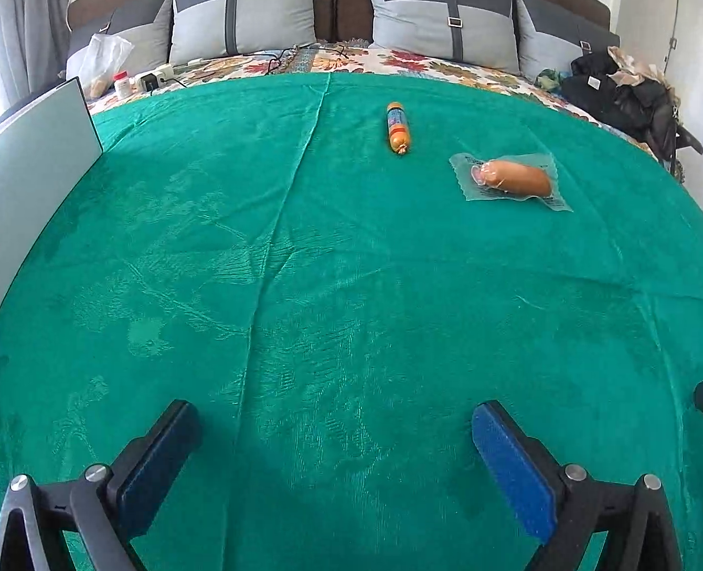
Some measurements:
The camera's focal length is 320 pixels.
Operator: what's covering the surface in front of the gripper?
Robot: a green cloth
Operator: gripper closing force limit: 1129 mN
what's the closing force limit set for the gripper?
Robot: the gripper's closing force limit is 1129 mN.
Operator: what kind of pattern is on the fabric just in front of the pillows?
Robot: it has a colorful floral pattern on a pale background.
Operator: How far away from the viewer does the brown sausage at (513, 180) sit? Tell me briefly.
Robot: Depth: 19.7 centimeters.
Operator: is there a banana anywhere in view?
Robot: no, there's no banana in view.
